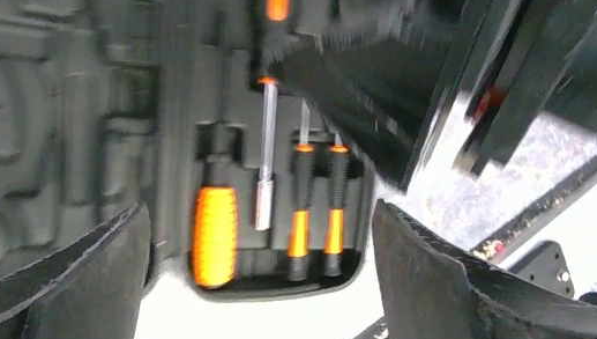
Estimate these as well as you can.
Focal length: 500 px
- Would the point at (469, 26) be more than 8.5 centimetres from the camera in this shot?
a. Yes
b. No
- a
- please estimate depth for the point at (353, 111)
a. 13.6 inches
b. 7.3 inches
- b
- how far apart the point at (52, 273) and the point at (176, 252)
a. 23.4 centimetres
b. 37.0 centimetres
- a
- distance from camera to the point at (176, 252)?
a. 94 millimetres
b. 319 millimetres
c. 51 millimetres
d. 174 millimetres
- b
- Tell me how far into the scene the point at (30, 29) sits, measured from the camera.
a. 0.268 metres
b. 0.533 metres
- a
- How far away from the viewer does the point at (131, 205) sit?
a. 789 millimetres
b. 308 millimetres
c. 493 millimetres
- b
